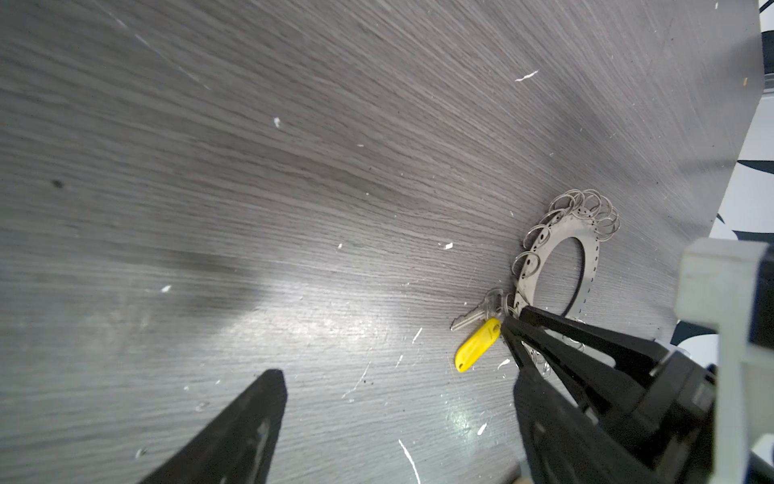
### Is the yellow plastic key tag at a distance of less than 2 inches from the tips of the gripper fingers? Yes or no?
no

